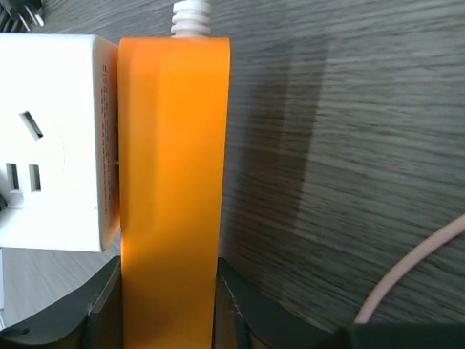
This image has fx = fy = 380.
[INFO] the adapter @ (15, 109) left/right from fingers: 3.9 centimeters left
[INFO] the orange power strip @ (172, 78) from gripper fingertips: 7.4 centimeters
